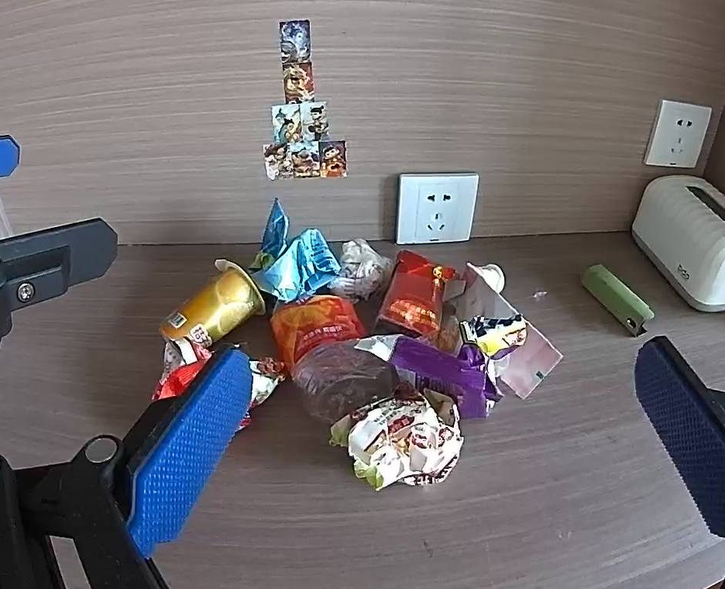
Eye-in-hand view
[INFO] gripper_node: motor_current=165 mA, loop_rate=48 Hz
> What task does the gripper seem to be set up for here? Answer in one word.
Cleaning
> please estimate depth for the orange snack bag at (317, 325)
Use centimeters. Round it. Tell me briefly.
Approximately 37 centimetres.
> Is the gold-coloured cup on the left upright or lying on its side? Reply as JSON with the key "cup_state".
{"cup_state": "lying on its side"}
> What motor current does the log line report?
165 mA
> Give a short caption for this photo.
Gripper facing a pile of rubbish
